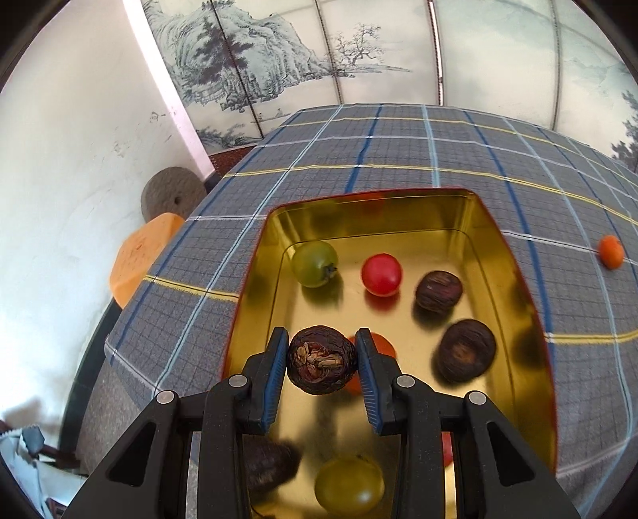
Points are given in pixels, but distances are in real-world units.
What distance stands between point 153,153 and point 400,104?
55.46 inches

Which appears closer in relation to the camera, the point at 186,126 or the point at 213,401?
the point at 213,401

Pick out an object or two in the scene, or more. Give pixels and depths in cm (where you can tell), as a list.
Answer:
- gold tin (514,296): 11.8 cm
- dark wrinkled fruit (321,359): 9.5 cm
- orange stool (140,256): 60.1 cm
- green fruit (314,264): 17.8 cm
- painted screen (359,60)
- tangerine (611,250)

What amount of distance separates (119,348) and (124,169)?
4.361 ft

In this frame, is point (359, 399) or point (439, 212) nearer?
point (359, 399)

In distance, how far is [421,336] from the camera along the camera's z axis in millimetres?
155

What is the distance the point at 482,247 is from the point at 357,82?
1019 millimetres

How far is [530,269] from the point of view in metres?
0.159

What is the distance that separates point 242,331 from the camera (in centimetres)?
14.3

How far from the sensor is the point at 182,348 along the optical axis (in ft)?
0.623

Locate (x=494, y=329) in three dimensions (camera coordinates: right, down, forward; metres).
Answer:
(0.125, 0.043, 0.140)

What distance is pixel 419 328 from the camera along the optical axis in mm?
159

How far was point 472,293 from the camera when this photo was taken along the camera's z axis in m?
0.163

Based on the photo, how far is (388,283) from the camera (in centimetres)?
16.4

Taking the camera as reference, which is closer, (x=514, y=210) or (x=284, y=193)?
(x=514, y=210)

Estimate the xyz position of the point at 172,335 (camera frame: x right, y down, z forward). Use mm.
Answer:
(-143, 63, 202)

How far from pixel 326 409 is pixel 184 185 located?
5.140ft

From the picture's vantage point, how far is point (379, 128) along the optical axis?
0.382 meters
